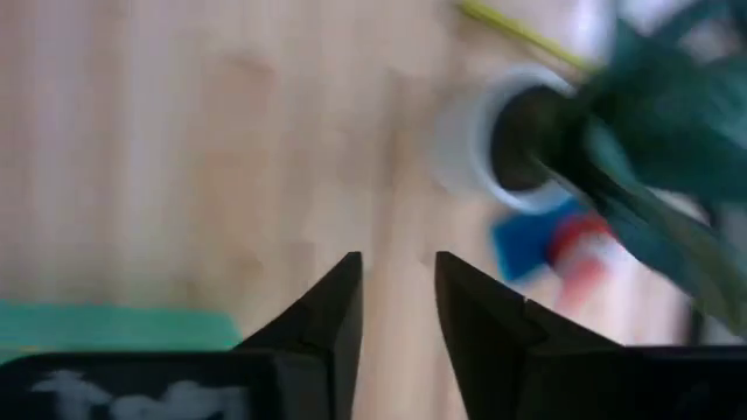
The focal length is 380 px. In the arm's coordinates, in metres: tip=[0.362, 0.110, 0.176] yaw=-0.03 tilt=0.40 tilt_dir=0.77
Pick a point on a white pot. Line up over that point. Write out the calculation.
White pot: pixel (462, 170)
Going straight down, the gripper lands at: (315, 213)
Offset right in the image ≈ 0.103 m
Offset up in the image ≈ 0.032 m
Image right, in the arm's axes = (cos(yaw), sin(yaw)) = (cos(-0.03), sin(-0.03)) = (1.000, -0.030)
Image up, in the arm's axes = (-sin(yaw), cos(yaw)) = (0.030, 1.000)
Move = offset right × image right + offset up × image up = 0.103 × (1.000, -0.030) + 0.032 × (0.030, 1.000) = (0.104, 0.029) m
Target = tip + move = (0.362, 0.110) + (0.104, 0.029) = (0.466, 0.139) m
Distance to move = √(0.104² + 0.029²) = 0.108 m
Lined up before the move (within 0.02 m)? 0.108 ≥ 0.02, so no
